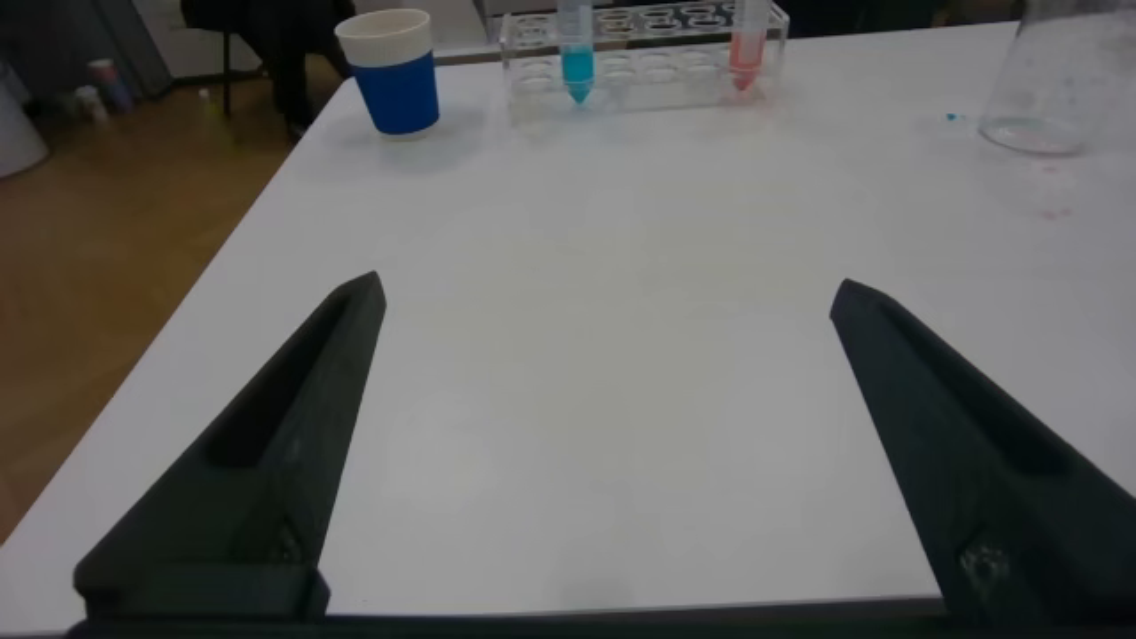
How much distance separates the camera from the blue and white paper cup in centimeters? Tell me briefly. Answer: 44.9 centimetres or so.
